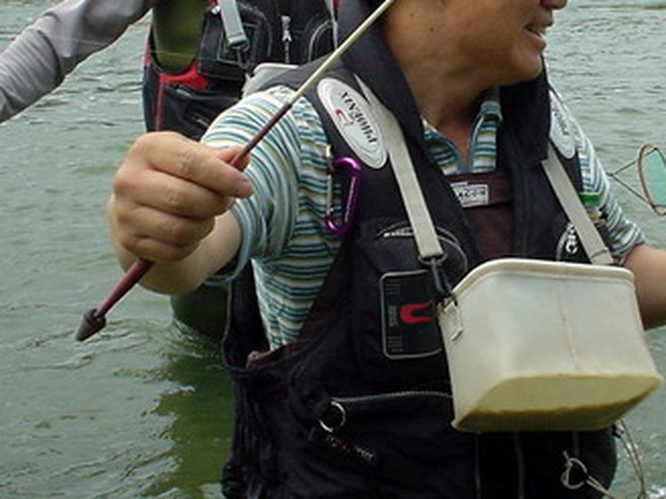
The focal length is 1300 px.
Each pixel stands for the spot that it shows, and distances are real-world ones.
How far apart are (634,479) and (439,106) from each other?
8.36 ft

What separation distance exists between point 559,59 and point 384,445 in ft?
51.6

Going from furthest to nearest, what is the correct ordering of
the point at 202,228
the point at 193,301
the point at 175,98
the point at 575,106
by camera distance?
the point at 575,106 → the point at 193,301 → the point at 175,98 → the point at 202,228

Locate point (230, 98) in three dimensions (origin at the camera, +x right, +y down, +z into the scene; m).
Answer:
(-0.37, -0.55, 4.75)

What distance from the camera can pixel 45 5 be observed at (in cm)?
2935

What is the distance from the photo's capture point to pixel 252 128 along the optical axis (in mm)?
2494

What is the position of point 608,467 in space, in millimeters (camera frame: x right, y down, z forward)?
(615, 486, 2922)

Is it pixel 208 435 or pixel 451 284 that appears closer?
pixel 451 284

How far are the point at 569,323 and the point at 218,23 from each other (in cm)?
264

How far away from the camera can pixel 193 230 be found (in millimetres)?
2105

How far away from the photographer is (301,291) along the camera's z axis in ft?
9.00

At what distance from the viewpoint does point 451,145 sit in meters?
2.83

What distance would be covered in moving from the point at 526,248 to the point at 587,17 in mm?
22734

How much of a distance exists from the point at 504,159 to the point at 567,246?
9.3 inches

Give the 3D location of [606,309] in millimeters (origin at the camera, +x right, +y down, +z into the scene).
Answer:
(522, 114, 2475)

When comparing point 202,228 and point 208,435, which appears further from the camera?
point 208,435

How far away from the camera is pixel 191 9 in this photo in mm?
4854

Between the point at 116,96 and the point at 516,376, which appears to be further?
the point at 116,96

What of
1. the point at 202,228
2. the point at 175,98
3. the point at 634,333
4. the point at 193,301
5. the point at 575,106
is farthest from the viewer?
the point at 575,106

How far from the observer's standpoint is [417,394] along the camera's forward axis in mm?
2703

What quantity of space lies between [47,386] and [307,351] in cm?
357

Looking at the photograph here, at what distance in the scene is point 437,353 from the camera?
268 cm

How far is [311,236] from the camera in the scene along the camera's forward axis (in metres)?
2.68
